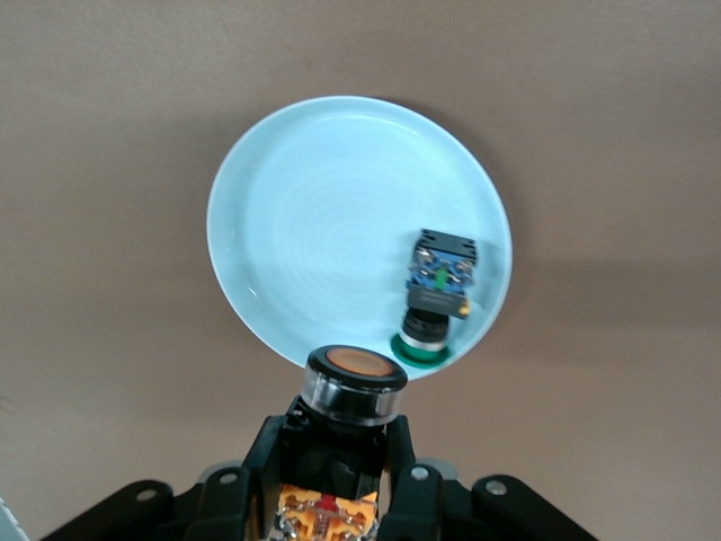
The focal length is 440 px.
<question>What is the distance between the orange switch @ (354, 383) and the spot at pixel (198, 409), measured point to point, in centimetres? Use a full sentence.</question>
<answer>The 3D distance between the orange switch @ (354, 383) and the spot at pixel (198, 409) comes to 29 centimetres.</answer>
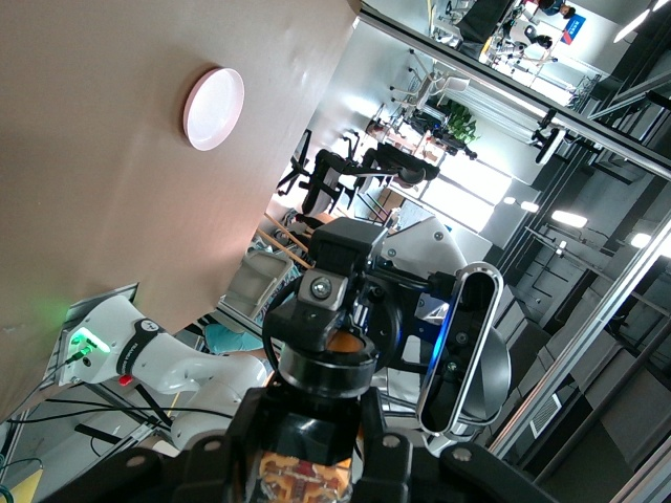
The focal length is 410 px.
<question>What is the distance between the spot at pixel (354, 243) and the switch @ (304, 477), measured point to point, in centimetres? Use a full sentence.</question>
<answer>The 3D distance between the spot at pixel (354, 243) and the switch @ (304, 477) comes to 9 centimetres.</answer>
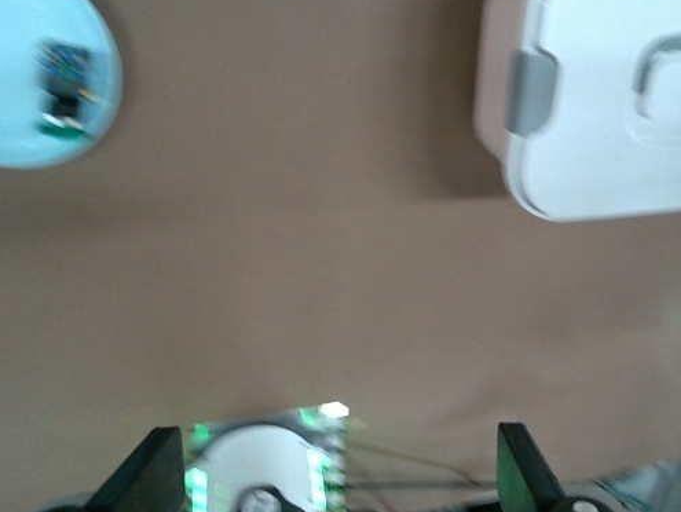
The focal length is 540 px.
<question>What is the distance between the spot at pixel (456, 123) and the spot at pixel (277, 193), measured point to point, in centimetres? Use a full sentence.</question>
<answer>The 3D distance between the spot at pixel (456, 123) and the spot at pixel (277, 193) comes to 21 centimetres.</answer>
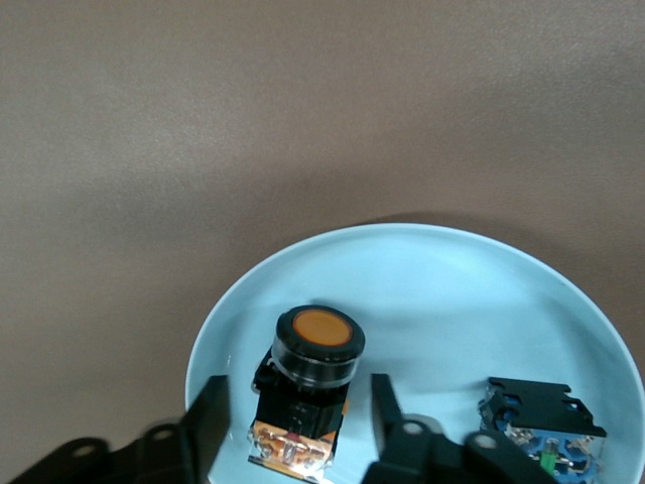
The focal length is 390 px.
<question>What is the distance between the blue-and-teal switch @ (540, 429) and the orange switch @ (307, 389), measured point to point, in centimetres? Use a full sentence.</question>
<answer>The 3D distance between the blue-and-teal switch @ (540, 429) and the orange switch @ (307, 389) comes to 8 centimetres.</answer>
